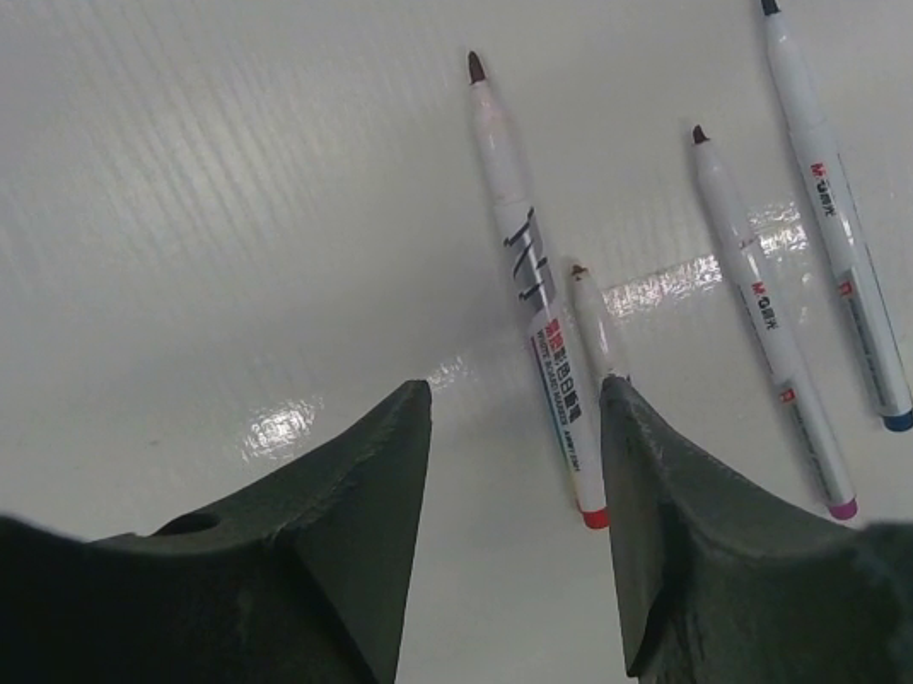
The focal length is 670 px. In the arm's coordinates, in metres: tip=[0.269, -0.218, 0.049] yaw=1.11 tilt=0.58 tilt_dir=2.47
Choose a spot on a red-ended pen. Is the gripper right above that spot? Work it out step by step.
Red-ended pen: at (536, 292)
Where the gripper would land: (503, 342)
Error right in the image: about 0.009 m
Error up in the image: about 0.014 m
Image right, in the arm's axes = (cos(yaw), sin(yaw)) = (cos(1.11), sin(1.11)) = (0.445, 0.896)
Image up, in the arm's axes = (-sin(yaw), cos(yaw)) = (-0.896, 0.445)
Move = error right * image right + error up * image up = 0.009 * (0.445, 0.896) + 0.014 * (-0.896, 0.445) = (-0.009, 0.014) m
New position = tip + move = (0.269, -0.218) + (-0.009, 0.014) = (0.260, -0.204) m
Length of the move = sqrt((-0.009)^2 + 0.014^2) = 0.017 m
Lined up (within 0.02 m)? 0.017 < 0.02, so yes
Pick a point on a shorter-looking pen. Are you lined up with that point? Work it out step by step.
Shorter-looking pen: at (594, 321)
Where the gripper would land: (503, 342)
Error right in the image: about 0.024 m
Error up in the image: about 0.005 m
Image right, in the arm's axes = (cos(yaw), sin(yaw)) = (cos(1.11), sin(1.11)) = (0.445, 0.896)
Image up, in the arm's axes = (-sin(yaw), cos(yaw)) = (-0.896, 0.445)
Move = error right * image right + error up * image up = 0.024 * (0.445, 0.896) + 0.005 * (-0.896, 0.445) = (0.006, 0.024) m
New position = tip + move = (0.269, -0.218) + (0.006, 0.024) = (0.275, -0.194) m
Length of the move = sqrt(0.006^2 + 0.024^2) = 0.025 m
Lined up (within 0.02 m)? 0.025 >= 0.02, so no
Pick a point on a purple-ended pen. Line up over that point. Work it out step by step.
Purple-ended pen: at (768, 321)
Where the gripper would land: (503, 342)
Error right in the image: about 0.071 m
Error up in the image: about 0.005 m
Image right, in the arm's axes = (cos(yaw), sin(yaw)) = (cos(1.11), sin(1.11)) = (0.445, 0.896)
Image up, in the arm's axes = (-sin(yaw), cos(yaw)) = (-0.896, 0.445)
Move = error right * image right + error up * image up = 0.071 * (0.445, 0.896) + 0.005 * (-0.896, 0.445) = (0.027, 0.066) m
New position = tip + move = (0.269, -0.218) + (0.027, 0.066) = (0.296, -0.152) m
Length of the move = sqrt(0.027^2 + 0.066^2) = 0.071 m
Lined up to begin with (within 0.02 m)? 0.071 >= 0.02, so no
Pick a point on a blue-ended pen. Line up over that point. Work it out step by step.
Blue-ended pen: at (833, 208)
Where the gripper would land: (503, 342)
Error right in the image: about 0.086 m
Error up in the image: about 0.036 m
Image right, in the arm's axes = (cos(yaw), sin(yaw)) = (cos(1.11), sin(1.11)) = (0.445, 0.896)
Image up, in the arm's axes = (-sin(yaw), cos(yaw)) = (-0.896, 0.445)
Move = error right * image right + error up * image up = 0.086 * (0.445, 0.896) + 0.036 * (-0.896, 0.445) = (0.006, 0.093) m
New position = tip + move = (0.269, -0.218) + (0.006, 0.093) = (0.275, -0.125) m
Length of the move = sqrt(0.006^2 + 0.093^2) = 0.093 m
Lined up to begin with (within 0.02 m)? 0.093 >= 0.02, so no
